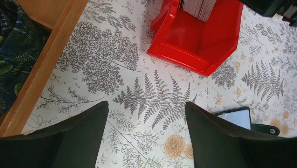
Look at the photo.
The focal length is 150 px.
How far apart are the fingertips and the bin at (196, 39)? From the fingertips, the distance to the bin at (196, 39) comes to 0.203 m.
How far from the tips of my gripper is the card holder at (238, 117)? Right now, the card holder at (238, 117) is 0.254 m from the gripper tips.
